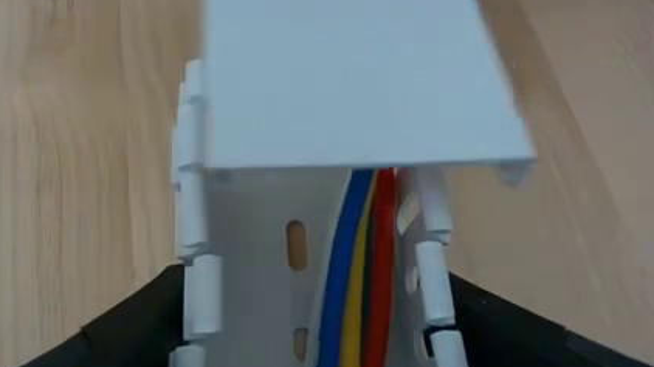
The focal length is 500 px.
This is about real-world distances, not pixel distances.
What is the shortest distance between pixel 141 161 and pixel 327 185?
0.05m

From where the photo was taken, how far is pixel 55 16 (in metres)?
0.15

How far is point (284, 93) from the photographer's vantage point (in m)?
0.08

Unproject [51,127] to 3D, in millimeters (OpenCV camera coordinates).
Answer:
(-76, -16, 131)

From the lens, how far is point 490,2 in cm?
16.3

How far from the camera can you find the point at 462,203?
0.14 m

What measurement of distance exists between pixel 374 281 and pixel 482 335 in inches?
0.99

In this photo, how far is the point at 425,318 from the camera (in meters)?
0.09

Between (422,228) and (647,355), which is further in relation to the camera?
(647,355)

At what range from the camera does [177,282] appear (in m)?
0.09

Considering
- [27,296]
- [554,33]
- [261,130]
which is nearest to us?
[261,130]

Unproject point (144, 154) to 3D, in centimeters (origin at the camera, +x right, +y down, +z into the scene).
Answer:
(-4.9, -0.8, 13.1)

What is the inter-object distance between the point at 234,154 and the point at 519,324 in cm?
5.2

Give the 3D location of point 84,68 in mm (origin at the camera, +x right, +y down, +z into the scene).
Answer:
(-70, -33, 140)

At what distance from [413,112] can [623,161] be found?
9.0cm

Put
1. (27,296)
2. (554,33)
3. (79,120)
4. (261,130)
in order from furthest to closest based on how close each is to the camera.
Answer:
1. (554,33)
2. (79,120)
3. (27,296)
4. (261,130)

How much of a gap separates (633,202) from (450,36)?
0.08m

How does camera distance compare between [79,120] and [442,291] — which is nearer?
[442,291]

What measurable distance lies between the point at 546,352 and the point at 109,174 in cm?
10.7

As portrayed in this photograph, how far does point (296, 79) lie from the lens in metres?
0.08

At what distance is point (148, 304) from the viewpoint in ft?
0.27

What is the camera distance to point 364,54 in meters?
0.09

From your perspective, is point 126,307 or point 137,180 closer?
point 126,307
